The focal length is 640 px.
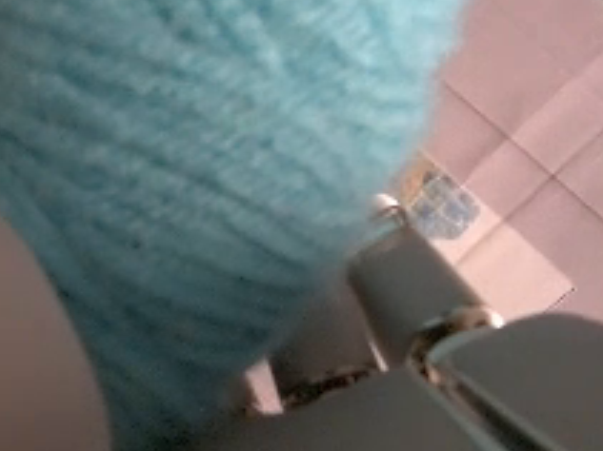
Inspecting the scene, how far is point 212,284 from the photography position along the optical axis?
3.13 inches

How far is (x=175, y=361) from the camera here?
80 millimetres

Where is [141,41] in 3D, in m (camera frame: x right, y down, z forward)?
(-0.018, -0.019, 0.069)

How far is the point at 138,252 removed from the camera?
73mm

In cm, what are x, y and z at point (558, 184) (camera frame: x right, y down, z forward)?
(19.3, -2.9, 59.6)

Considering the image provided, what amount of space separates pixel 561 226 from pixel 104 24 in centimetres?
58.1

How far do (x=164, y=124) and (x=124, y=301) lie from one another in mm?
20

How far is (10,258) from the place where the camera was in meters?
0.064

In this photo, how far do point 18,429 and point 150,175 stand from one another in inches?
1.17

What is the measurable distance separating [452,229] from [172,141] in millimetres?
554

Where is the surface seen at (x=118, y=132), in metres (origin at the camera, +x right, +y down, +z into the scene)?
(-0.020, -0.010, 0.069)

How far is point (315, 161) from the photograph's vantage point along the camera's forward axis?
0.084 m

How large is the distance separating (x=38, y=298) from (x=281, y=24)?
4.0 centimetres

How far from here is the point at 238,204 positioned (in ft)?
0.256

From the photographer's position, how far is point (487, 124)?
0.583m

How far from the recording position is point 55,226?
6.9cm

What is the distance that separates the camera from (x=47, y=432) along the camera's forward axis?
5.6 centimetres
